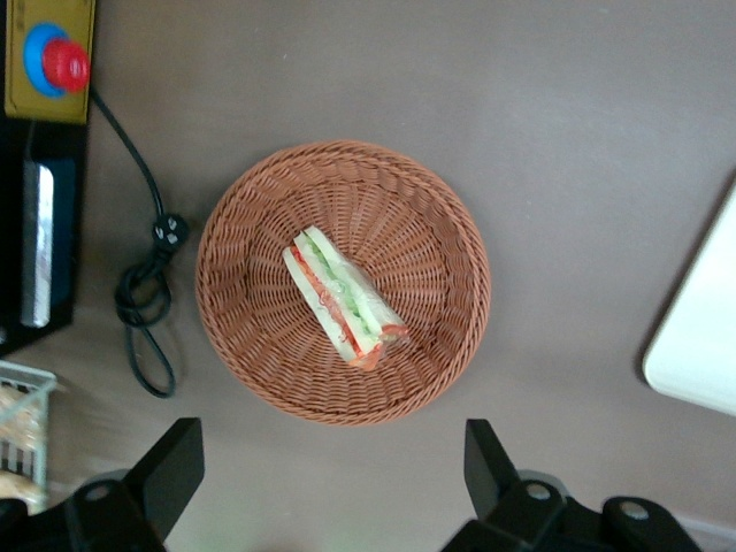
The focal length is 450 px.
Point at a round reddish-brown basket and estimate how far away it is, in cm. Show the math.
Position in the image: (230, 334)
Opposite edges: (197, 283), (490, 283)
Apparent size = 490 − 197 = 293 px
Actual size ≈ 29.1 cm
Depth = focal length × actual size ÷ apparent size = 450 × 29.1 ÷ 293 = 44.7 cm
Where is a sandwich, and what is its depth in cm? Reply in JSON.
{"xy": [344, 296], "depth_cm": 40.2}
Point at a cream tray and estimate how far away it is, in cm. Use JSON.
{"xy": [702, 334], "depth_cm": 48.1}
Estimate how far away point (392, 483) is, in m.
0.563
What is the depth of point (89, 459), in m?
0.584
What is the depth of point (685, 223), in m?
0.456
